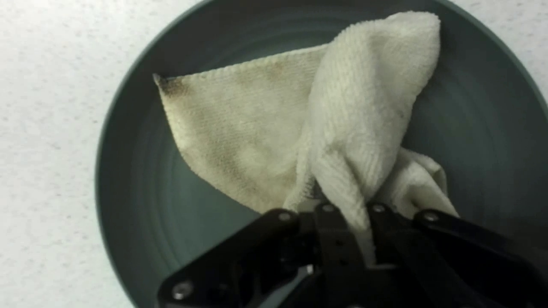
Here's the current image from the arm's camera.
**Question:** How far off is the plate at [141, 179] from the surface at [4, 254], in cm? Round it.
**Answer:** 14 centimeters.

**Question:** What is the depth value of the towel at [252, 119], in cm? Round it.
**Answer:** 19 centimeters.

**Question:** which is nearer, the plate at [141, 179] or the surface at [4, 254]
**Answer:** The plate at [141, 179].

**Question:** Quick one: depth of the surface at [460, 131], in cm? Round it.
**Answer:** 19 centimeters.

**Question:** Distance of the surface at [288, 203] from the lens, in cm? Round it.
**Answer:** 18 centimeters.

